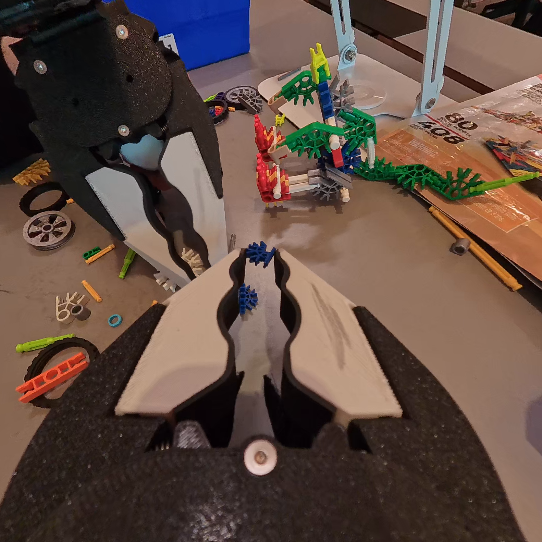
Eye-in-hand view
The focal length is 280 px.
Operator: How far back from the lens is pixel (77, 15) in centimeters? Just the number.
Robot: 13.3
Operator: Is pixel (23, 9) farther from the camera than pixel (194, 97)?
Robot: no
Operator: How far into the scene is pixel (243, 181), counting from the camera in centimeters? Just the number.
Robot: 27.5
